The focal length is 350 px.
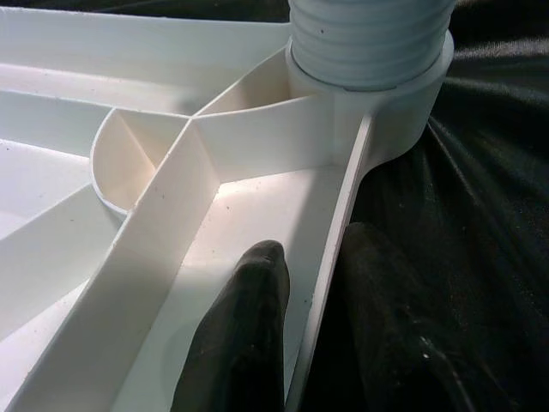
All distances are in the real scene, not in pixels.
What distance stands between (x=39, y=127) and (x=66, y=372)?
0.125m

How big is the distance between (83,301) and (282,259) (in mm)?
52

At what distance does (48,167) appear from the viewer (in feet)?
0.553

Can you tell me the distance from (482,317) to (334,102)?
7.8 centimetres

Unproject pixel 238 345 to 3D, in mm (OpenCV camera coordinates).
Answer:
(-7, 24, 60)

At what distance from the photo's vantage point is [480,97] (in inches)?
5.65

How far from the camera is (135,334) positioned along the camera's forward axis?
11.0cm

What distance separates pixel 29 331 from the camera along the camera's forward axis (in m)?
0.123

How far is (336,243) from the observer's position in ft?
0.263

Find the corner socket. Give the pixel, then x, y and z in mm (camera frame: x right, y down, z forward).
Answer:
(386, 112), at (34, -29, 113)

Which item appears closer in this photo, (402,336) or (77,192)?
(402,336)

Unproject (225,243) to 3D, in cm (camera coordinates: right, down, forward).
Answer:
(-2.1, 1.5, 13.4)

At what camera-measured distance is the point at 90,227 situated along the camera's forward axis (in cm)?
12.2

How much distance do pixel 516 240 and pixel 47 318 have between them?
0.160 m

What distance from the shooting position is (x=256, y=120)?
0.123 metres

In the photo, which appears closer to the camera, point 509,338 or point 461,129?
point 509,338

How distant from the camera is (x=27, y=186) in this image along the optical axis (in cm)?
16.4
